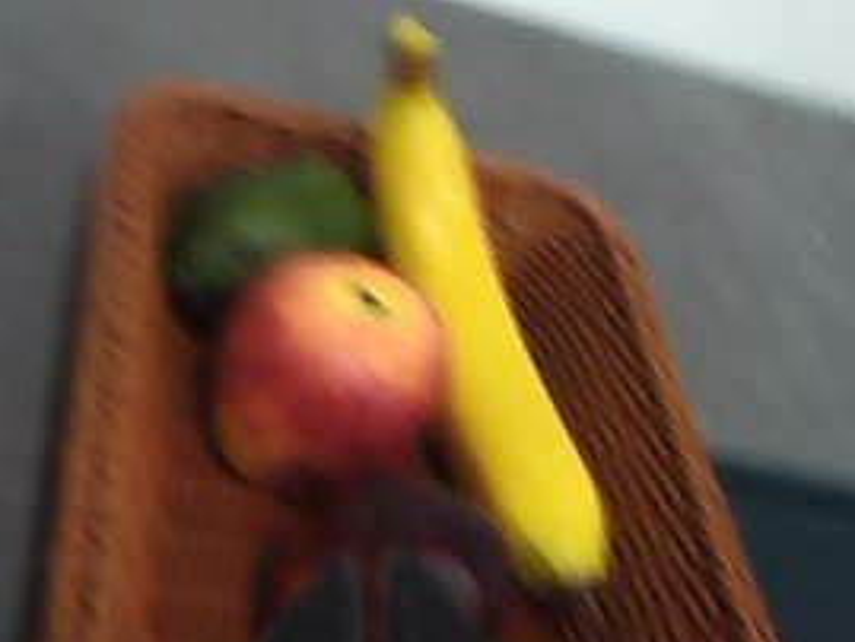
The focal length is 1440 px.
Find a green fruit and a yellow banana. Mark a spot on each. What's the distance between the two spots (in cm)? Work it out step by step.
Green fruit: at (274, 211), depth: about 46.6 cm
Yellow banana: at (522, 465), depth: about 43.3 cm
Difference across the image: about 10.9 cm
Depth difference = 46.6 - 43.3 = 3.3 cm
Total distance = sqrt(difference across the image^2 + depth difference^2) = sqrt(10.9^2 + 3.3^2) = 11.4 cm
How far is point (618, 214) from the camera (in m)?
0.678
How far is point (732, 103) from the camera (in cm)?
82.8
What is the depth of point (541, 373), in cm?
51.7
